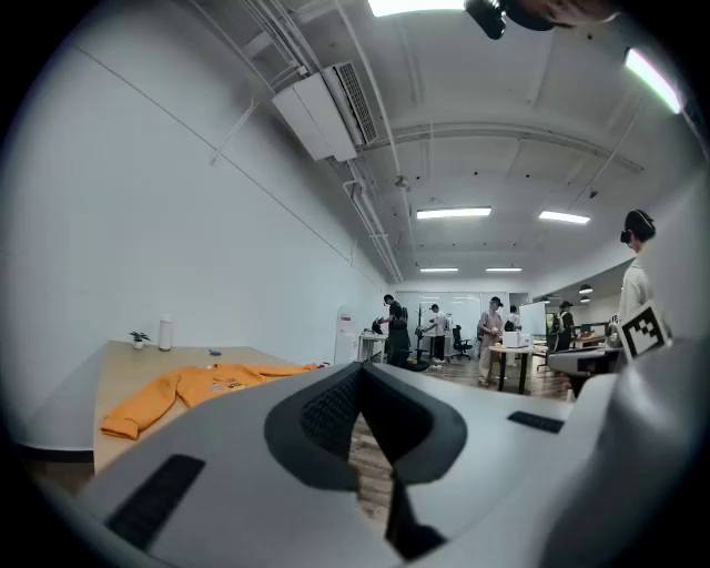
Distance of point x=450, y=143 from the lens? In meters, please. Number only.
1.872
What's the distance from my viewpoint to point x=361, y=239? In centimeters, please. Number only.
372.6
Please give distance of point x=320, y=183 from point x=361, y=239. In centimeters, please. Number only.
172.2
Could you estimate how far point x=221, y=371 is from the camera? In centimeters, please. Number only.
57.6
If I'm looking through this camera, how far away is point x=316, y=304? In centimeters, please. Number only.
216.5
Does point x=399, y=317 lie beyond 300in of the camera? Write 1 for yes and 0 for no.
0
